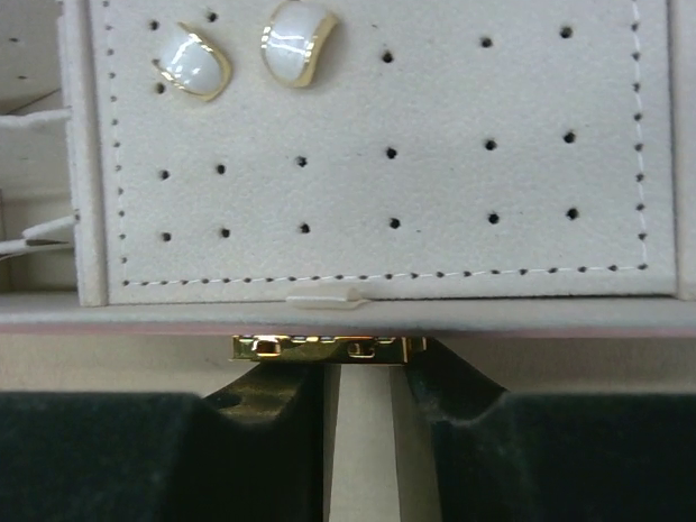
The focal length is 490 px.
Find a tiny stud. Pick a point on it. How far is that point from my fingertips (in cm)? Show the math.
Where the fingertips would meet: pixel (364, 310), depth ~ 15.0 cm
Tiny stud: pixel (302, 23), depth ~ 8.1 cm
Forward = object depth - fingertip depth = 8.1 - 15.0 = -6.9 cm
Right of the fingertips ~ -1.0 cm
Down from the fingertips ~ -5.5 cm
Total distance = sqrt(forward**2 + right**2 + down**2) = sqrt((-6.9)**2 + (-1.0)**2 + (-5.5)**2) = 8.9 cm
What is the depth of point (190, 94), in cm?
8.7
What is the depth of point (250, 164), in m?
0.087
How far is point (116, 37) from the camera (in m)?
0.089
